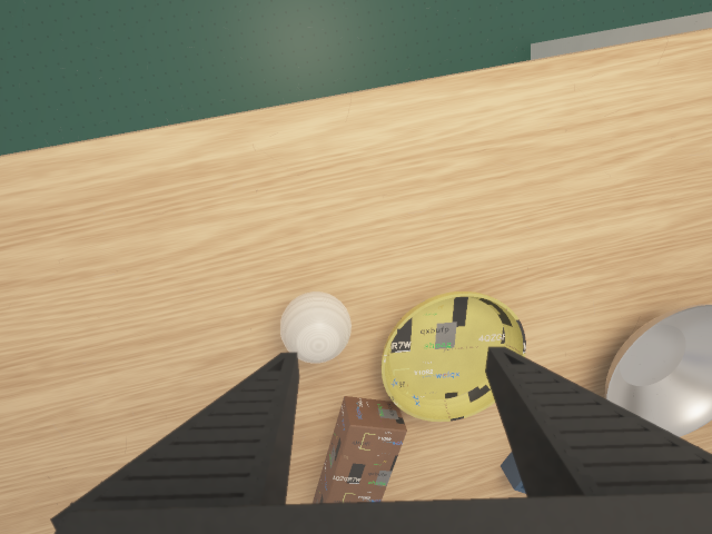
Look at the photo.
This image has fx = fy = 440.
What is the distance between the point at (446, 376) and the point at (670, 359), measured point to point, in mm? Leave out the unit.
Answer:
183
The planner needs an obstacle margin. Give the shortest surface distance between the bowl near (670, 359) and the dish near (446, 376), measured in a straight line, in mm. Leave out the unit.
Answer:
61
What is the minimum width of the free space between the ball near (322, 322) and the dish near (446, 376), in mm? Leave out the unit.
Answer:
28
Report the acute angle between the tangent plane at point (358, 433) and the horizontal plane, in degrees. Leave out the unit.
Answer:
1
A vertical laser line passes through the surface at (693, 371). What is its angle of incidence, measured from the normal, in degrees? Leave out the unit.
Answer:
35
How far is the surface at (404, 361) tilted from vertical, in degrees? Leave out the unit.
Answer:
90
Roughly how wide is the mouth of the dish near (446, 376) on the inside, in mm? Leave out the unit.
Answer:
97
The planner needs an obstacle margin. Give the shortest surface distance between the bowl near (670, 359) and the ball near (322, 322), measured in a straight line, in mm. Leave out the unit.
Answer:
186
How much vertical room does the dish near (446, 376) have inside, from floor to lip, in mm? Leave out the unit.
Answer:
14
